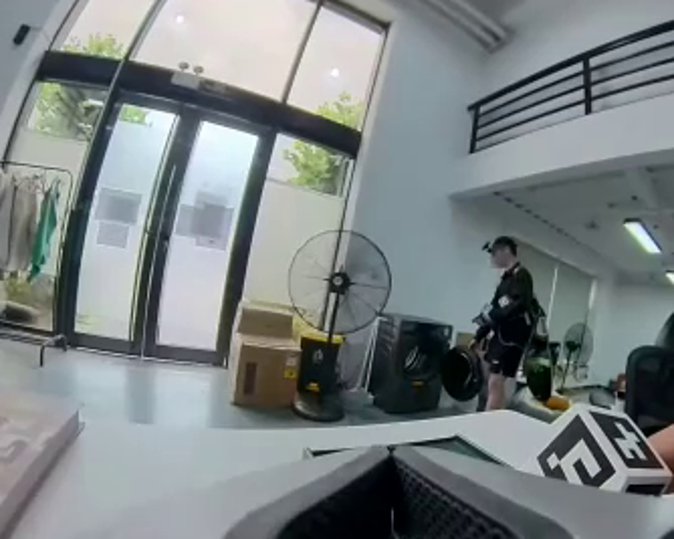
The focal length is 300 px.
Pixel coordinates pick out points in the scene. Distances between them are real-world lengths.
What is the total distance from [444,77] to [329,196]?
7.709 feet

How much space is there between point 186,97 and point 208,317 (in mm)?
2218

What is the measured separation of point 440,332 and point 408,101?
2789 mm

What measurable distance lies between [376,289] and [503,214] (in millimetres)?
2865

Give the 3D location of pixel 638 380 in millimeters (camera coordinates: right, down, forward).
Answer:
(996, 358, 675)

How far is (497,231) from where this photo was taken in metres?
3.99

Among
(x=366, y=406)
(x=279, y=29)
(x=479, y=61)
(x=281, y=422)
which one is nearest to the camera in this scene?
(x=281, y=422)

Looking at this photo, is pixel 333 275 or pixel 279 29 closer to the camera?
pixel 333 275

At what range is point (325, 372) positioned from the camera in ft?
8.94

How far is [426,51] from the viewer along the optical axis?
3.57 meters

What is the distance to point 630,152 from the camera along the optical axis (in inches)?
64.68

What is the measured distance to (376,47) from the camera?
3645 mm

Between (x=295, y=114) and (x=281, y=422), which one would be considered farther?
(x=295, y=114)

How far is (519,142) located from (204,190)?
3260 millimetres

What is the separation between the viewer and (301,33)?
326.0cm

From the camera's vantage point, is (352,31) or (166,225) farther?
(352,31)

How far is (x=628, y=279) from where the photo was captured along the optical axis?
445.1 cm

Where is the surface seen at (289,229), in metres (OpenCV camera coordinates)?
(-0.510, -0.434, 3.298)

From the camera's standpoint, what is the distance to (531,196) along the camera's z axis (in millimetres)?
3588

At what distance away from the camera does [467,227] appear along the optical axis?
3.79 m

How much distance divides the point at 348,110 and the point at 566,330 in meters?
5.51

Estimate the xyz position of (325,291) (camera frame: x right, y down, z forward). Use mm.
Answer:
(-100, 195, 2701)

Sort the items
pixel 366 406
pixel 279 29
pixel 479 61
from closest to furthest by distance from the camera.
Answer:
1. pixel 366 406
2. pixel 279 29
3. pixel 479 61
